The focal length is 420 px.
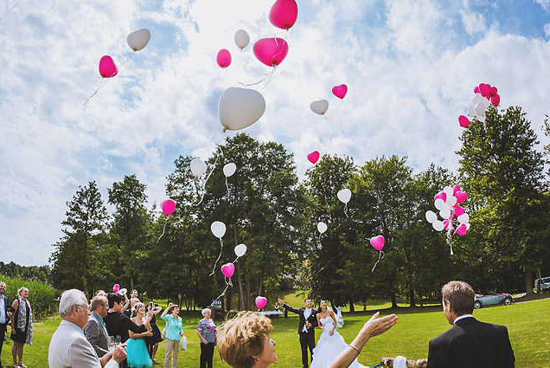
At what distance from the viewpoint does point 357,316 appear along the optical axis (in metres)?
24.1

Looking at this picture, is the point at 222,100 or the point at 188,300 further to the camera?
the point at 188,300

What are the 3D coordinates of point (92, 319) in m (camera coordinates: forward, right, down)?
(4.70, -2.08, 1.55)

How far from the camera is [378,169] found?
30.0m

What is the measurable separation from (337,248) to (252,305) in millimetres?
7606

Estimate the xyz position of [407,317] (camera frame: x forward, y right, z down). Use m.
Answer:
(19.83, 6.43, 6.47)

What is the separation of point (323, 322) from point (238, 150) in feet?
66.0

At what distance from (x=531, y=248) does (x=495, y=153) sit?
18.4 ft

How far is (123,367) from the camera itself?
5.44 metres

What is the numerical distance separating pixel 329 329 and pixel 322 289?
854 inches

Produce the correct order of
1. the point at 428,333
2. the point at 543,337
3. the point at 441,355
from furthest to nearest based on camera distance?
the point at 428,333, the point at 543,337, the point at 441,355

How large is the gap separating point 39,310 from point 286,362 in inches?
499

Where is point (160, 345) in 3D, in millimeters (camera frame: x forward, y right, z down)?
(13638, -3821, 5371)

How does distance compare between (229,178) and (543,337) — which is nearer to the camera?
(543,337)

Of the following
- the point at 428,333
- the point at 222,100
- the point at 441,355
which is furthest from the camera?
the point at 428,333

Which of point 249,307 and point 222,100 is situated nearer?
point 222,100

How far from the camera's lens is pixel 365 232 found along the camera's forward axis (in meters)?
29.6

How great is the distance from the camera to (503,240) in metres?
23.6

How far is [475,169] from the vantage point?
955 inches

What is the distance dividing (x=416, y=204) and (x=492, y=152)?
22.3 feet

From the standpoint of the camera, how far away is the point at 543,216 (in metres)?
23.7

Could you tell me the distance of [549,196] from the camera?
84.7 ft

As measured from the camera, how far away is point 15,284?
1567cm
